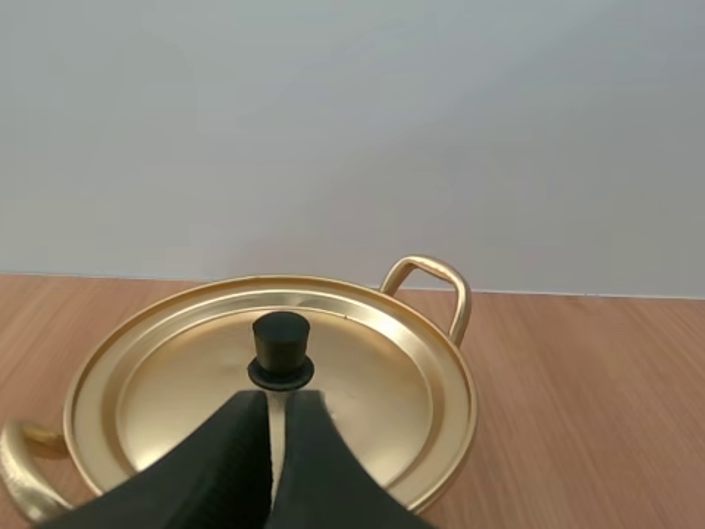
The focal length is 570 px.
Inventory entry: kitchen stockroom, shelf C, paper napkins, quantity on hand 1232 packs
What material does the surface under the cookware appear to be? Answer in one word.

Wood

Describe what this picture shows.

A gold-coloured pot with two loop handles and a black-knobbed lid sits on a wood-grain surface in front of a pale wall, with dark gripper fingers reaching in from below.

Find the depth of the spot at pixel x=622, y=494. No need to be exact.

286 millimeters

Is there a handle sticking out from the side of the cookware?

Yes, the cookware has handles on its sides.

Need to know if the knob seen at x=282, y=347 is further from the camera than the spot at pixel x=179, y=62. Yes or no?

No

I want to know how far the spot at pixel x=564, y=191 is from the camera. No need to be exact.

414 millimeters

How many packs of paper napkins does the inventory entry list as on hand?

The entry lists 1232 packs of paper napkins on hand.

